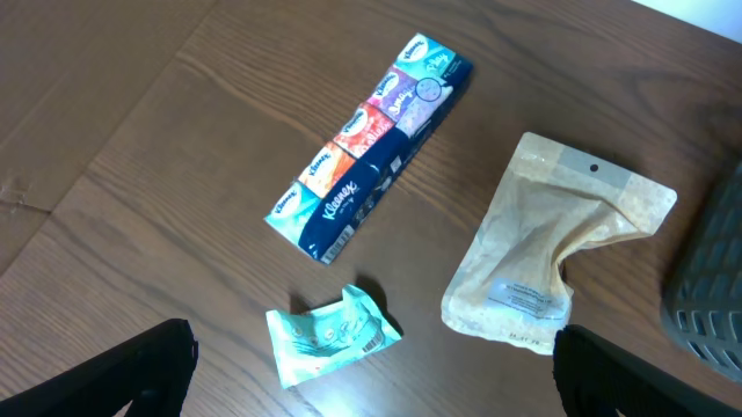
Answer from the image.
Hit the beige pouch from its right side, as seen in the image: would it move toward the picture's middle?
=> Yes.
Which side of the image centre is crowded by the beige pouch, left or right?
=> Right.
After mirroring the image top-to-bottom, which would appear higher, the beige pouch or the teal packet at column 326, row 337?
=> The teal packet.
Using screen coordinates where y increases downward, is the dy needed to move a cursor from the blue tissue pack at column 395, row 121 to the beige pouch negative or positive?
=> Positive.
